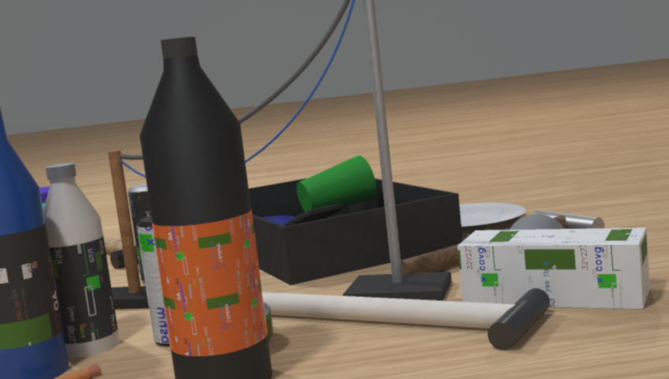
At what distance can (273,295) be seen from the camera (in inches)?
38.86

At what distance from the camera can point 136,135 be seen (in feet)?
13.672

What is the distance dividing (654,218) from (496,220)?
22.7cm

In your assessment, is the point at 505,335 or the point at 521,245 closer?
the point at 505,335

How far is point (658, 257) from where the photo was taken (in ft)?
3.460

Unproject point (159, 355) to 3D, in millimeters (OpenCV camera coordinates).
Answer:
(-178, 170, 901)

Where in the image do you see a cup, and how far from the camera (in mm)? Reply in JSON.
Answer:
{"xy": [338, 185], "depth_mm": 1349}

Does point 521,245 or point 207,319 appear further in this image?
point 521,245

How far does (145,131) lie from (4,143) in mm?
185

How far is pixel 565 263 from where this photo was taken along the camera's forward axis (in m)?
0.898

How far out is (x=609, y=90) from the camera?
12.003 feet

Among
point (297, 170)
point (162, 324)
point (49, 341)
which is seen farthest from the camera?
point (297, 170)

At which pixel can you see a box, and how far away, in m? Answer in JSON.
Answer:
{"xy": [557, 267], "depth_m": 0.902}

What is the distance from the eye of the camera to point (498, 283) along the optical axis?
932 millimetres

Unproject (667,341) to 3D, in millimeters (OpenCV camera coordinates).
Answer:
(295, 135, 782)

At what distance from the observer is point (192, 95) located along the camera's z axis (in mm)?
742

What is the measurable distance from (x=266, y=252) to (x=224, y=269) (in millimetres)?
433

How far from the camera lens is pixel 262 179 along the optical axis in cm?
213.6

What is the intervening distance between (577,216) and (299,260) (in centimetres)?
39.2
